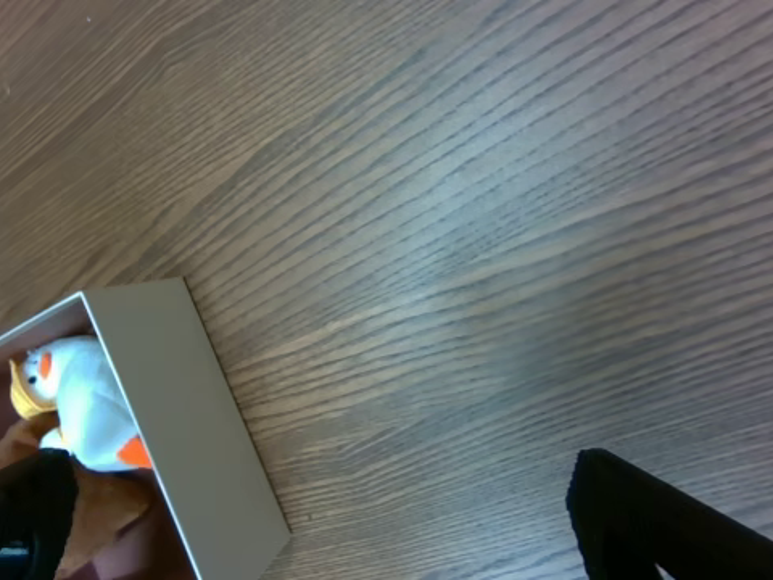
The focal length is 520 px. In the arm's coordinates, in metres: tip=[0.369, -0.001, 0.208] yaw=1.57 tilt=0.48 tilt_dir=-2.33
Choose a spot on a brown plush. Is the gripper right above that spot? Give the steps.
Brown plush: pixel (113, 501)
Going straight down, the gripper lands at: (450, 312)
Error right in the picture ≈ -0.219 m
Error up in the picture ≈ -0.142 m
Picture right, in the arm's axes = (cos(yaw), sin(yaw)) = (cos(1.57), sin(1.57)) = (0.001, 1.000)
Picture up, in the arm's axes = (-sin(yaw), cos(yaw)) = (-1.000, 0.001)
Move = error right × picture right + error up × picture up = -0.219 × (0.001, 1.000) + (-0.142) × (-1.000, 0.001) = (0.142, -0.219) m
Target = tip + move = (0.369, -0.001) + (0.142, -0.219) = (0.511, -0.220) m
Length of the move = √(0.142² + (-0.219)²) = 0.261 m
Lined up (within 0.02 m)? 0.261 ≥ 0.02, so no
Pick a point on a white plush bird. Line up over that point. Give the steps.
White plush bird: pixel (63, 379)
Going straight down, the gripper lands at: (450, 312)
Error right in the picture ≈ -0.234 m
Error up in the picture ≈ -0.051 m
Picture right, in the arm's axes = (cos(yaw), sin(yaw)) = (cos(1.57), sin(1.57)) = (0.001, 1.000)
Picture up, in the arm's axes = (-sin(yaw), cos(yaw)) = (-1.000, 0.001)
Move = error right × picture right + error up × picture up = -0.234 × (0.001, 1.000) + (-0.051) × (-1.000, 0.001) = (0.051, -0.234) m
Target = tip + move = (0.369, -0.001) + (0.051, -0.234) = (0.420, -0.235) m
Length of the move = √(0.051² + (-0.234)²) = 0.239 m
Lined up before moving (within 0.02 m)? 0.239 ≥ 0.02, so no
